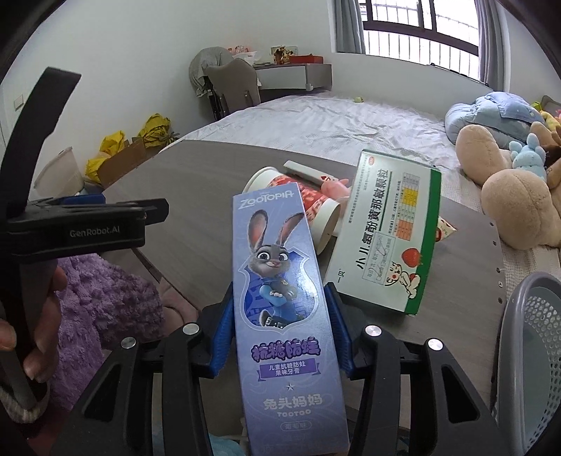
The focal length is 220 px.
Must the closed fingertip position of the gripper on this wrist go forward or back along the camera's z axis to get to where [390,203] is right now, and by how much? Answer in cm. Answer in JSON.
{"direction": "forward", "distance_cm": 2.5}

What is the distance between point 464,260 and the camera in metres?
0.180

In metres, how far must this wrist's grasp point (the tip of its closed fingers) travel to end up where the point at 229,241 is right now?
0.127

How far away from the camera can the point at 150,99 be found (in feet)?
3.994

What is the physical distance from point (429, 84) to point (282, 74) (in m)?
1.113

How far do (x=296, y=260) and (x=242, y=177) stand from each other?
26.5 centimetres

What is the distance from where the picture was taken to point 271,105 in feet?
3.742

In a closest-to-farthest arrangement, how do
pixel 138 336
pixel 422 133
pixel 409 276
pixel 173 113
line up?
pixel 409 276, pixel 138 336, pixel 422 133, pixel 173 113

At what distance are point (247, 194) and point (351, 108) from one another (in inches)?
47.98

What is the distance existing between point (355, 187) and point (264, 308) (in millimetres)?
125

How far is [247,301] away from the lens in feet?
0.320

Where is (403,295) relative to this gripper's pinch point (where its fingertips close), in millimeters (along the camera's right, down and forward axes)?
(87, 4, 6)

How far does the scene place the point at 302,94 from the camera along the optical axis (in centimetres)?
134.0

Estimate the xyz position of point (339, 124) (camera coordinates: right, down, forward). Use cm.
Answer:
(24.2, -48.5, 79.3)

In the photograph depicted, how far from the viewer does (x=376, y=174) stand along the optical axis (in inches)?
6.42

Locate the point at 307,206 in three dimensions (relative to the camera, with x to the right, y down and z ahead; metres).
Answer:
(0.021, -0.028, 0.178)

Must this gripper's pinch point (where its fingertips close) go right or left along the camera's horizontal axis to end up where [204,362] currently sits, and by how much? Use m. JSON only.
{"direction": "left", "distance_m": 0.028}

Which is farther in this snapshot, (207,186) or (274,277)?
(207,186)

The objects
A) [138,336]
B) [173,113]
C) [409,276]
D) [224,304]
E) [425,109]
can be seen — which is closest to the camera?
[224,304]

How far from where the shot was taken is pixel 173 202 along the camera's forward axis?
1.018ft

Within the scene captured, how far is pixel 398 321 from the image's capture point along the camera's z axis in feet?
0.501

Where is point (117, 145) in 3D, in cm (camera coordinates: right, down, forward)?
(-104.3, -60.2, 97.2)

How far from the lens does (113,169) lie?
3.304ft

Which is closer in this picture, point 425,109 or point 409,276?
point 409,276

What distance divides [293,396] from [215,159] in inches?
16.96

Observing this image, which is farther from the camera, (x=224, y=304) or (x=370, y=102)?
(x=370, y=102)

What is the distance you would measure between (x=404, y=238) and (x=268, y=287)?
0.111 metres
